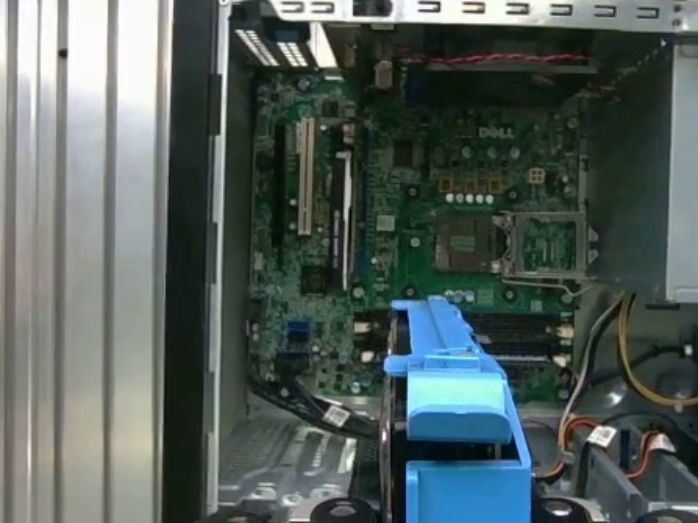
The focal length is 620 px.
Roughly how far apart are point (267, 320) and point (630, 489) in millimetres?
269

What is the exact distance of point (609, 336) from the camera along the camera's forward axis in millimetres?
460

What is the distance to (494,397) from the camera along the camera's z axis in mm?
111

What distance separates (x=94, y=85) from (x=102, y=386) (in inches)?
9.38

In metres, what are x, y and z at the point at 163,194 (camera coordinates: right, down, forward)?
(-0.145, -0.053, 0.499)

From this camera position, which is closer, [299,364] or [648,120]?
[648,120]

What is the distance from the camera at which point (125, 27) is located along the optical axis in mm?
493

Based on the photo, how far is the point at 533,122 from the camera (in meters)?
0.450

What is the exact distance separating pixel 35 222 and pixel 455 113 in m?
0.341

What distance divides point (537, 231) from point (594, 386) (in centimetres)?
12.7

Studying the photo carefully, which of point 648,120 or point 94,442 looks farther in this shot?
point 94,442

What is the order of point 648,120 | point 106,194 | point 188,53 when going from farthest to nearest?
point 106,194 > point 648,120 > point 188,53

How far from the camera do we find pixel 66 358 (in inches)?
20.14

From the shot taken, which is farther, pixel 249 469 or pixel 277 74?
pixel 277 74

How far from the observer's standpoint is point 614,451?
0.385 meters

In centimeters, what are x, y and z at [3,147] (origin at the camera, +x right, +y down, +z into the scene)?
(-27.3, -9.1, 50.7)

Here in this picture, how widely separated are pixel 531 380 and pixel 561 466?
0.063 metres

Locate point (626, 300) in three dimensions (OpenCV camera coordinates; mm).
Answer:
(201, 28, 435)

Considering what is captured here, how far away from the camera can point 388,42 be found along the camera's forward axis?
13.59 inches

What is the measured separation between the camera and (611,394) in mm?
463

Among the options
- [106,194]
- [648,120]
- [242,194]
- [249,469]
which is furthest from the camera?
[106,194]

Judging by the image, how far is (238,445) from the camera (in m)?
0.421

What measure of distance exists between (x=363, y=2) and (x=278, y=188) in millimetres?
187
